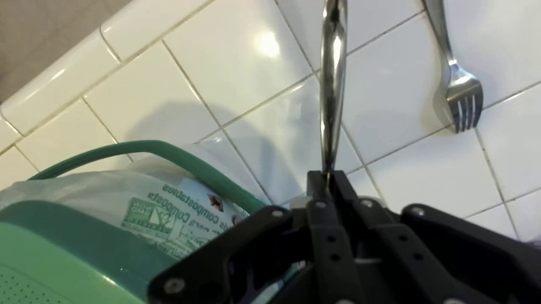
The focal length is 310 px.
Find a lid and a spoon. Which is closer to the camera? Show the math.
Lid: at (29, 262), depth ≈ 13.1 cm
Spoon: at (333, 85), depth ≈ 15.2 cm
Compare the depths: 13.1 < 15.2
Answer: lid
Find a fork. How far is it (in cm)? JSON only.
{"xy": [463, 90], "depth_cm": 28.7}
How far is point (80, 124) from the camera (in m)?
0.346
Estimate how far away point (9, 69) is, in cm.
135.0
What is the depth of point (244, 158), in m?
0.345
